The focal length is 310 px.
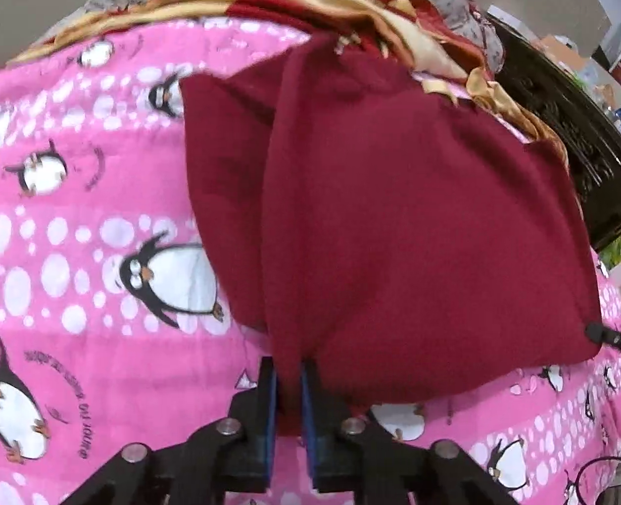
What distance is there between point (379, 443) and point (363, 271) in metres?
0.081

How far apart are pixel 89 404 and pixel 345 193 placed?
6.24 inches

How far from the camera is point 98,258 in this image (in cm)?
12.6

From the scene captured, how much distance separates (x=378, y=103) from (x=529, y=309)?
0.583 feet

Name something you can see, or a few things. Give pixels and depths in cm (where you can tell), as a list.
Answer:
- pink penguin-print blanket (49,267): 11.0 cm
- dark wooden cabinet (584,119)
- dark red garment (396,227): 15.5 cm

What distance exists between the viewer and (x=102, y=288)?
4.78 inches

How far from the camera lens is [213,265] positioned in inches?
5.38

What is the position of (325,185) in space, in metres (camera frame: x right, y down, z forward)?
(0.008, -0.034, 0.149)

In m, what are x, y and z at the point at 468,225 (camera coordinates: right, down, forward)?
(0.102, -0.020, 0.177)

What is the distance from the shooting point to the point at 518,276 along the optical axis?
0.571ft

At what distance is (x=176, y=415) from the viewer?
0.109m

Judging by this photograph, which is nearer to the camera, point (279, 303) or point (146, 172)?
point (279, 303)

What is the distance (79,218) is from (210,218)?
7.5 cm

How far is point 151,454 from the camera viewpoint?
58 millimetres

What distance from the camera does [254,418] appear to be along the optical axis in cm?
7.8

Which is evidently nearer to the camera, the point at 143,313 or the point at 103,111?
the point at 143,313

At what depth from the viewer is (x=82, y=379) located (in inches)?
3.84

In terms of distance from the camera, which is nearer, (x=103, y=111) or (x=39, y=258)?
(x=39, y=258)
